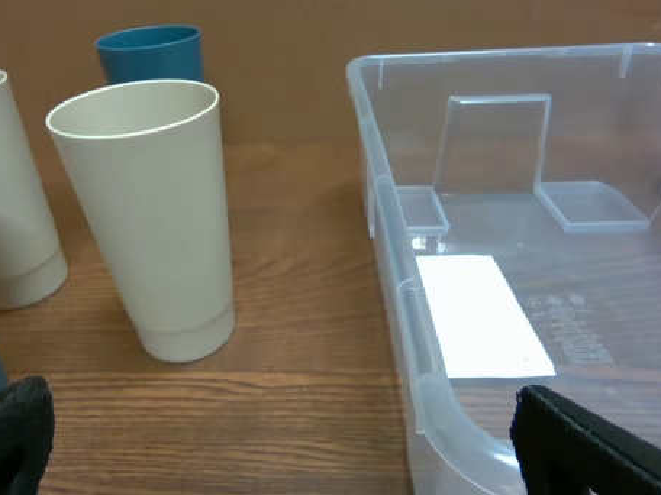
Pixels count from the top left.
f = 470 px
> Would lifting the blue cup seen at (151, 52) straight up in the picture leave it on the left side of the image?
yes
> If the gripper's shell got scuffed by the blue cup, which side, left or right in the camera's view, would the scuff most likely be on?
left
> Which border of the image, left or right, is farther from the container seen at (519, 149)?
left
